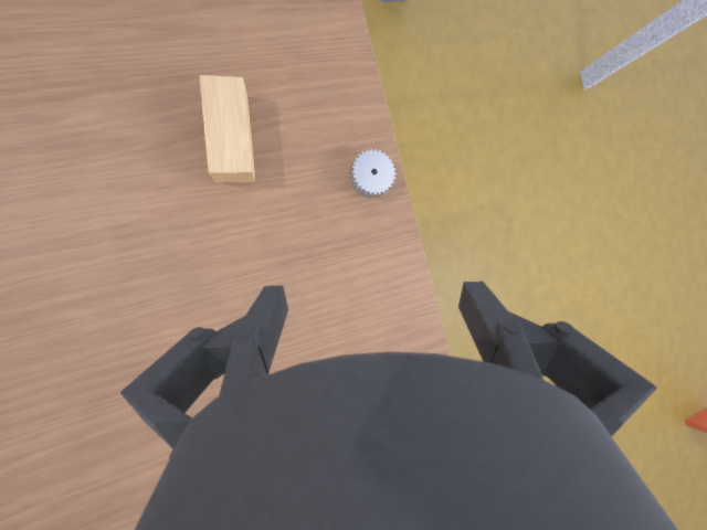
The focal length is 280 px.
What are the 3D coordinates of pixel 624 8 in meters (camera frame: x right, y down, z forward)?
(1.621, -1.535, 1.663)

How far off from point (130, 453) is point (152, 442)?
0.059 ft

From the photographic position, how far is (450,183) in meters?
1.368

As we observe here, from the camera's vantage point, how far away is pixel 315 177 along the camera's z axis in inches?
10.98

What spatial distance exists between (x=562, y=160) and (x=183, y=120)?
6.146ft

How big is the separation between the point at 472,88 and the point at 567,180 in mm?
725

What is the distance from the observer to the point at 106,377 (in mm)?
235

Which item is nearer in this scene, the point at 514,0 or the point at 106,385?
the point at 106,385

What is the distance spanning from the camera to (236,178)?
0.825ft

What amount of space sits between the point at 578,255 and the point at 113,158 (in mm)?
1936

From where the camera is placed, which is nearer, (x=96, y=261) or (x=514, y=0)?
(x=96, y=261)

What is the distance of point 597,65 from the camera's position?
148.5 cm

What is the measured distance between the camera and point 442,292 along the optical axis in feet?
4.399

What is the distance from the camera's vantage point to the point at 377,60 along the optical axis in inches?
51.27

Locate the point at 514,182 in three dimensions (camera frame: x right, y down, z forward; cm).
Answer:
(83.8, -42.9, 145.1)

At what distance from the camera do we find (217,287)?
0.839ft

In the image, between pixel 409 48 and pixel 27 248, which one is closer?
pixel 27 248
